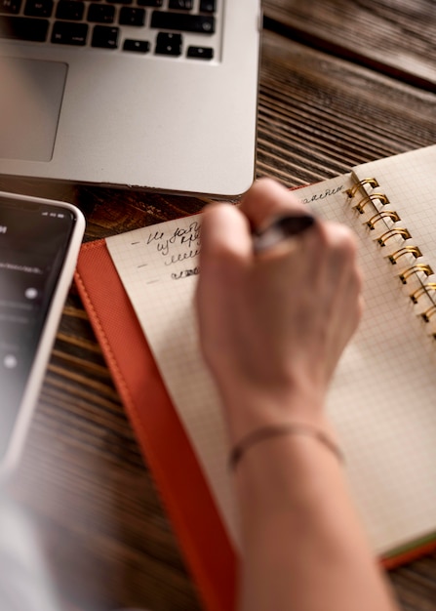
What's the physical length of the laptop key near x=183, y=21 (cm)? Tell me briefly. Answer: 4.4 centimetres or so.
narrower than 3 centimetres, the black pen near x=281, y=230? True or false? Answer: true
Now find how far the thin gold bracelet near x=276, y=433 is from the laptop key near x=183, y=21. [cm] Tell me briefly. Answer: Straight line: 31.8 centimetres.
